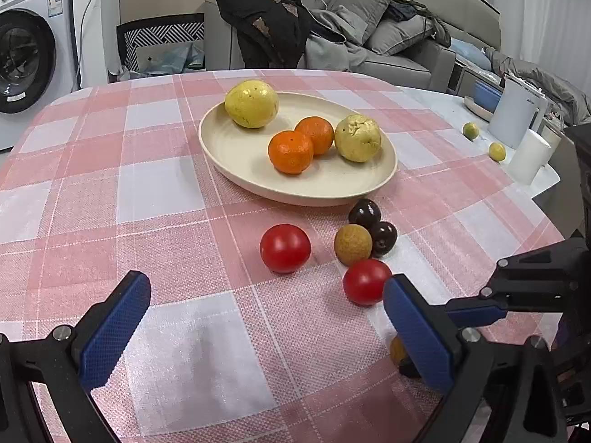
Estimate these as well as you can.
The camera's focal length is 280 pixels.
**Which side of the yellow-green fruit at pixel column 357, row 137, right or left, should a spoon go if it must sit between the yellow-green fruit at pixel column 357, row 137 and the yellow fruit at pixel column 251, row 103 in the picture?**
left

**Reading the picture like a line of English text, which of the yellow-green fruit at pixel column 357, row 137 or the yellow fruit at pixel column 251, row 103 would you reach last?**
the yellow-green fruit

